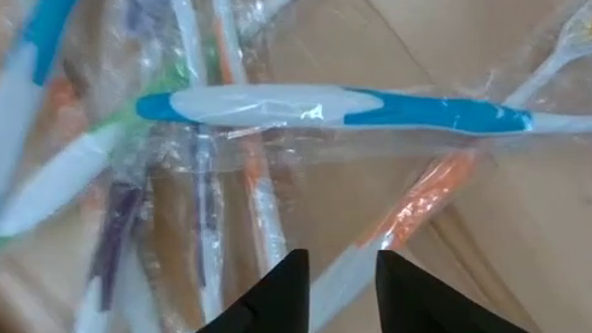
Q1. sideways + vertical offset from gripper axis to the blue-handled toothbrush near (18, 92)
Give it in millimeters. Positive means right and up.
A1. (-104, 41)

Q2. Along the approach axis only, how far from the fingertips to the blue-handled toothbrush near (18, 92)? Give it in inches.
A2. 1.5

